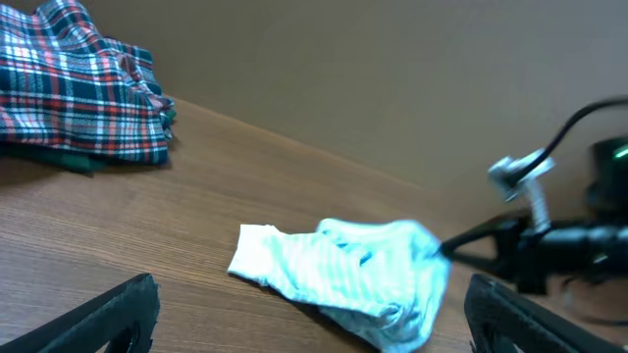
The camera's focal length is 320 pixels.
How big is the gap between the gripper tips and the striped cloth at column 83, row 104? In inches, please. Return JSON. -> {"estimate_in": 13.0}
